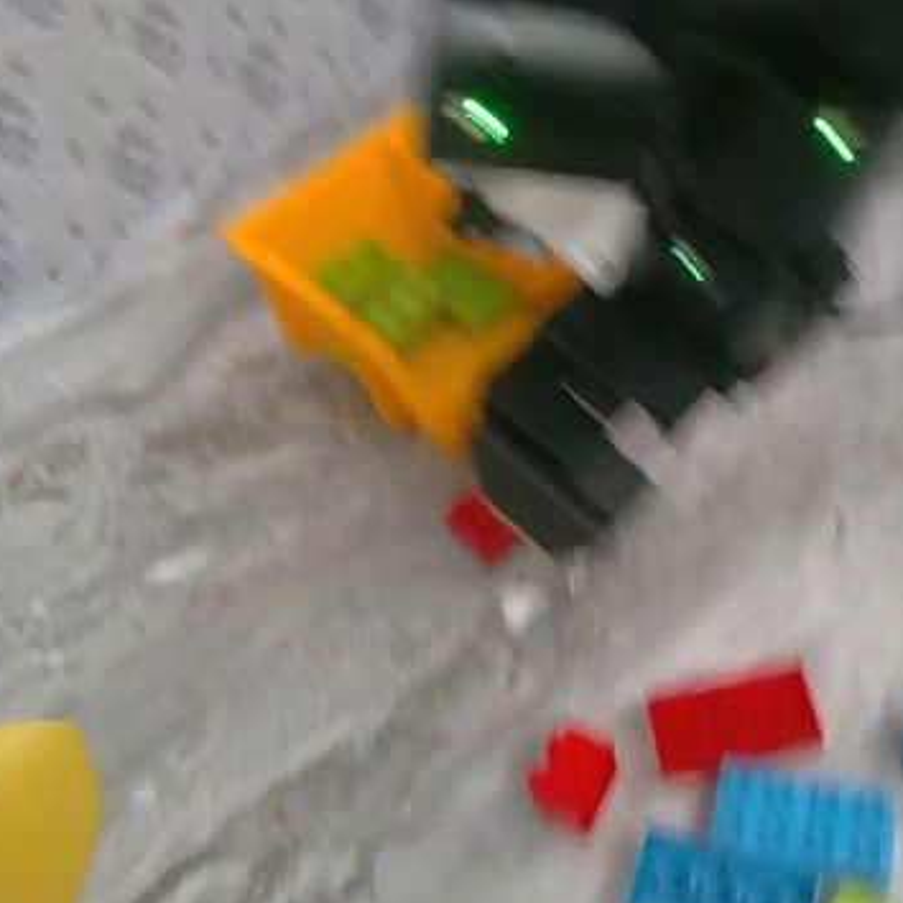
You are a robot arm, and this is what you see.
<question>In this image, is the red lego seen at x=761, y=710 narrower than 0.06 metres?</question>
<answer>Yes</answer>
<question>Which is closer to the camera if you compare the small green light seen at x=493, y=128 and the red lego seen at x=761, y=710? Reply in plain English.</question>
<answer>Measured from the camera, the closer of the small green light seen at x=493, y=128 and the red lego seen at x=761, y=710 is the small green light.</answer>
<question>Guess how far the small lime green lego seen at x=478, y=299 is from the lens. No need to be exact. Reply in plain English.</question>
<answer>The range from the camera to the small lime green lego seen at x=478, y=299 is 0.57 metres.</answer>
<question>How much is the distance from the small green light seen at x=493, y=128 to the red lego seen at x=761, y=710? No need to be exact. Reply in plain English.</question>
<answer>Between the small green light seen at x=493, y=128 and the red lego seen at x=761, y=710, the distance is 0.26 metres.</answer>
